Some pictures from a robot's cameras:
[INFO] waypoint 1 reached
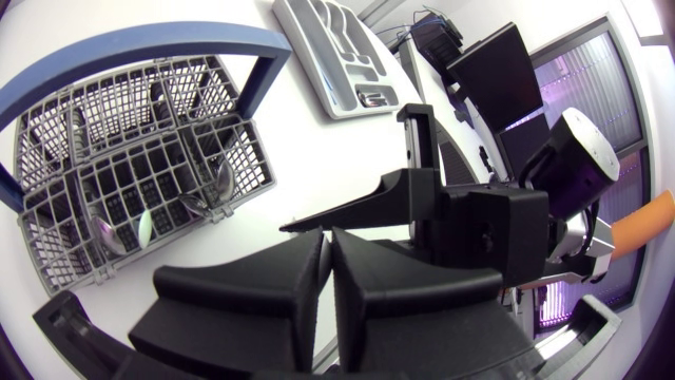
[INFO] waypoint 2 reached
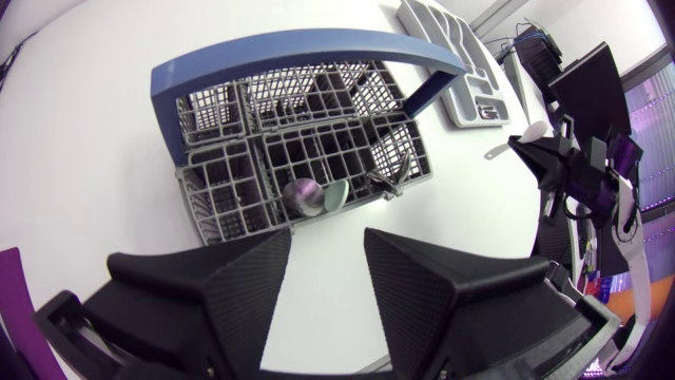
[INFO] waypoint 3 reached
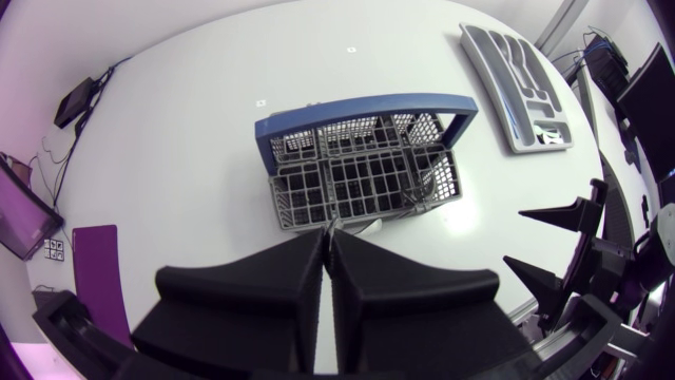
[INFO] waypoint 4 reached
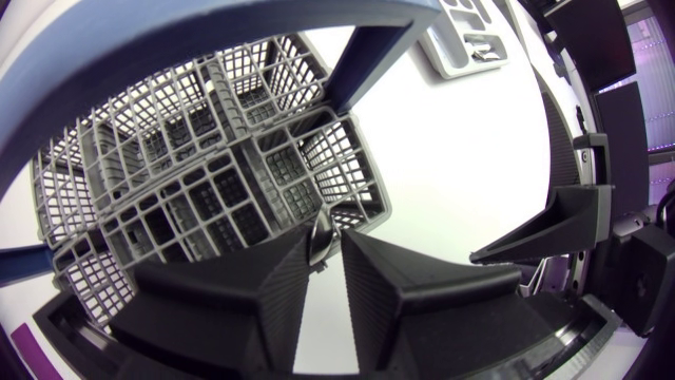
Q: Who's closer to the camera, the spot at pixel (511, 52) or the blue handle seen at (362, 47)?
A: blue handle seen at (362, 47)
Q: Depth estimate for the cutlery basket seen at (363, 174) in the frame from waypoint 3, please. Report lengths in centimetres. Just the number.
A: 26.9
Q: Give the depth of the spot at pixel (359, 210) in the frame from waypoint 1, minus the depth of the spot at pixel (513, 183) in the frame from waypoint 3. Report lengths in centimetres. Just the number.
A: -24.7
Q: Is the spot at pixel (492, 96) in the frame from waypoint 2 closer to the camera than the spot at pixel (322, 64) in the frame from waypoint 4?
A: Nope.
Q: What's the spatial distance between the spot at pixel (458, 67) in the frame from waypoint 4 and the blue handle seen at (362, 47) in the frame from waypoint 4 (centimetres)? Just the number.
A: 34.4
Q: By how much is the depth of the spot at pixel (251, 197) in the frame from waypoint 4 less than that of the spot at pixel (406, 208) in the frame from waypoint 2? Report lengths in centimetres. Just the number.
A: 23.8
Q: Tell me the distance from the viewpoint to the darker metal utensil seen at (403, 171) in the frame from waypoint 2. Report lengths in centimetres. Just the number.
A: 19.1
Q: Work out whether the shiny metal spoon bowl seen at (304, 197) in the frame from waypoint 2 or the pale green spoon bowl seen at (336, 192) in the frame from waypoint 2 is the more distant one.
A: pale green spoon bowl
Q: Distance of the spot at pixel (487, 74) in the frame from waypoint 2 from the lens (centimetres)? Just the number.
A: 53.7
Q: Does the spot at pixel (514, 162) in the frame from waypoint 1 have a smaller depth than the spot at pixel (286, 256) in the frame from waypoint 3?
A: Nope.
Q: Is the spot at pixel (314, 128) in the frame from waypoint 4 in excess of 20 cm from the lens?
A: Nope.
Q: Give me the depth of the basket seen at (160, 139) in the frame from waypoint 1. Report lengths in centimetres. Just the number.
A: 14.3
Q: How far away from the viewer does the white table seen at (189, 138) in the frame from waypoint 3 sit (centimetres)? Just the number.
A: 42.4
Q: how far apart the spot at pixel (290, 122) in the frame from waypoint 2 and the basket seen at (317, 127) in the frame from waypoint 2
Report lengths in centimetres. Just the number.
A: 2.3
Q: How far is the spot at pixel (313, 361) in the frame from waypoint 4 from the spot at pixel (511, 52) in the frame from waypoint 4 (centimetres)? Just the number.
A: 78.5
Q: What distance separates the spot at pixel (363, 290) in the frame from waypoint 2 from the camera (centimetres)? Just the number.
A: 29.2
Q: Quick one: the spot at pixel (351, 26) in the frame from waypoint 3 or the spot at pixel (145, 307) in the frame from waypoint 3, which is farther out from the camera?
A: spot at pixel (351, 26) in the frame from waypoint 3
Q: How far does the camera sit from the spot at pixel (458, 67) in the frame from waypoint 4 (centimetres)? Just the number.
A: 32.3
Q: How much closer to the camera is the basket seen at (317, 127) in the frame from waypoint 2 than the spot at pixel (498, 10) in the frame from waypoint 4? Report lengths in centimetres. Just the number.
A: 28.8
